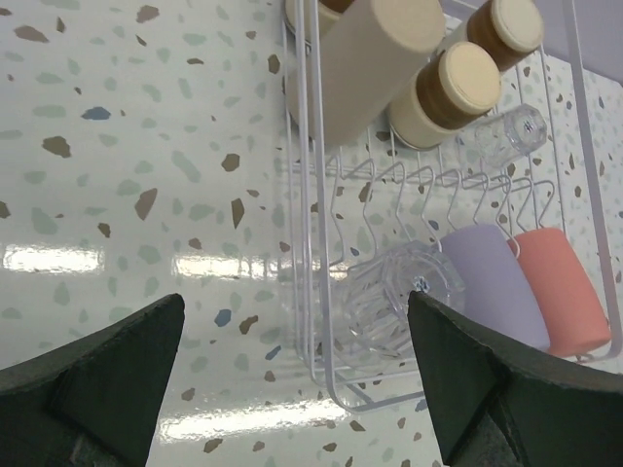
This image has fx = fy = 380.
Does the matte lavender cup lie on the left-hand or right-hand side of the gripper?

right

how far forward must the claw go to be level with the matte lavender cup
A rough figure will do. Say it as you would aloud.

eight centimetres

